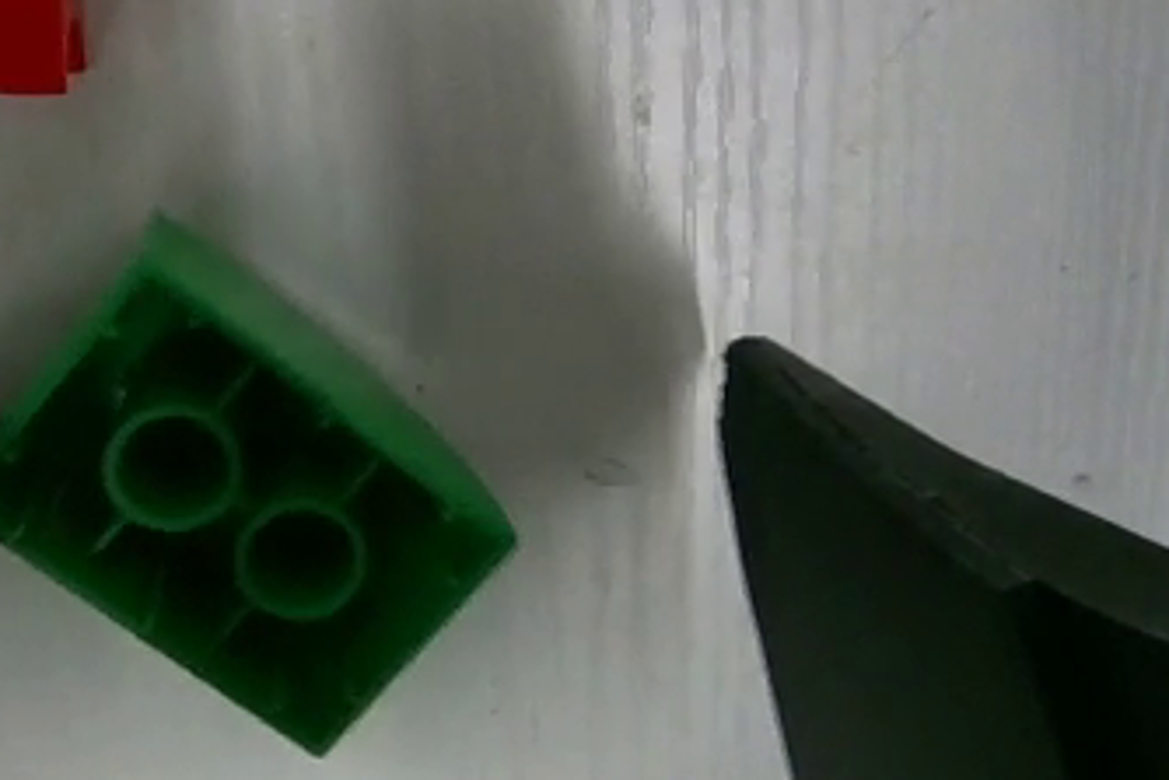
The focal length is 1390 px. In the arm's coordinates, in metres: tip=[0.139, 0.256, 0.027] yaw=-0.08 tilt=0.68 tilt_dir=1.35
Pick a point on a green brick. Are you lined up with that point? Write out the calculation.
Green brick: at (239, 487)
Where the gripper would land if it went straight down: (347, 377)
Gap right in the image ≈ -0.012 m
Gap up in the image ≈ -0.004 m
Image right, in the arm's axes = (cos(yaw), sin(yaw)) = (cos(-0.08), sin(-0.08)) = (0.997, -0.080)
Image up, in the arm's axes = (-sin(yaw), cos(yaw)) = (0.080, 0.997)
Move = gap right * image right + gap up * image up = -0.012 * (0.997, -0.080) + (-0.004) * (0.080, 0.997) = (-0.012, -0.003) m
Target = tip + move = (0.139, 0.256) + (-0.012, -0.003) = (0.127, 0.253) m
Distance to move = sqrt((-0.012)^2 + (-0.003)^2) = 0.012 m
Lined up (within 0.02 m)? 0.012 < 0.02, so yes
